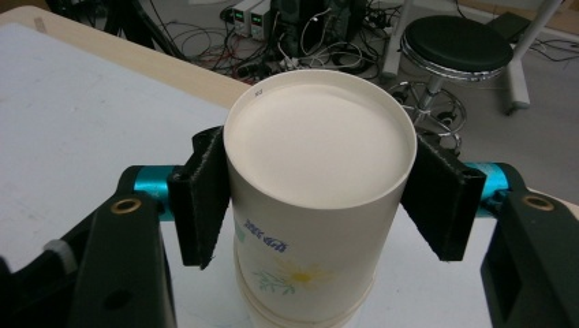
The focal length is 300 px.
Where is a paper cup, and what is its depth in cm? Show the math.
Location: (320, 137)
Edge pixels: (232, 198), (399, 198)
Span in the image = 399 - 232 = 167 px
Physical span ≈ 5.0 cm
Depth = focal length · physical span / span in the image = 300 · 5.0 / 167 = 9.0 cm
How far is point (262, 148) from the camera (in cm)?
9.1
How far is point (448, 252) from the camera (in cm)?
8.2
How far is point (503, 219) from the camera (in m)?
0.07
